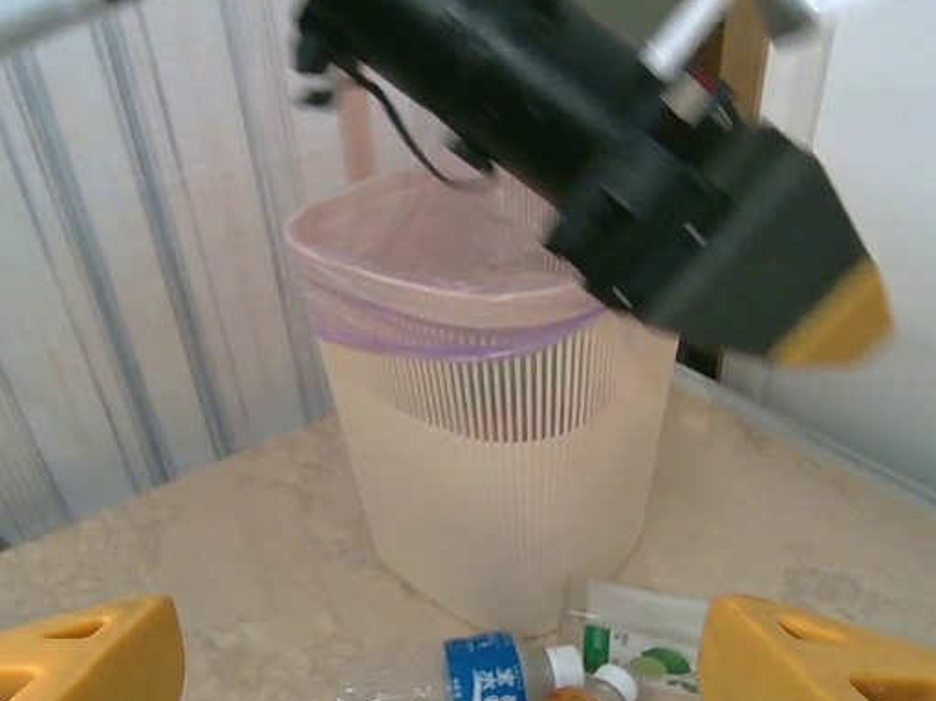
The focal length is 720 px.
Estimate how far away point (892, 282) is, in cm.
68.1
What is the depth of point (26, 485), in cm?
73.7
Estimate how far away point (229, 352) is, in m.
0.80
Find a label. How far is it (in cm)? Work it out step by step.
Location: (486, 679)
Edge pixels: (452, 691), (522, 680)
Apparent span = √((522 − 452)² + (691 − 680)²) = 71 px
Actual span ≈ 4.5 cm
Distance from the camera = focal length × actual span ÷ apparent span = 720 × 4.5 ÷ 71 = 45.6 cm
